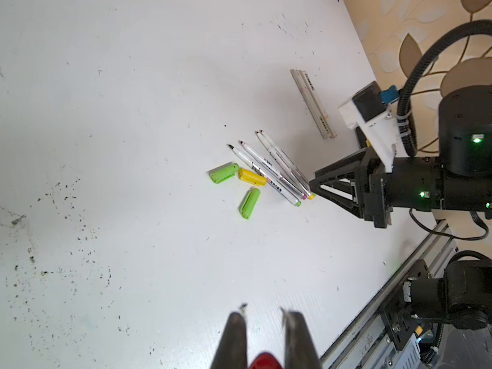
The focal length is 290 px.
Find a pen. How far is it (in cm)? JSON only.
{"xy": [294, 201], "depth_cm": 43.2}
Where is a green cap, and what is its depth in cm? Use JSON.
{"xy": [246, 210], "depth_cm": 36.9}
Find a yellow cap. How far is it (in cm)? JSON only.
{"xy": [254, 179], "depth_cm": 39.3}
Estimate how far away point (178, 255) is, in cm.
30.4
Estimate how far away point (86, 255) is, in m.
0.26
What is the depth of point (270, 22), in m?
0.54
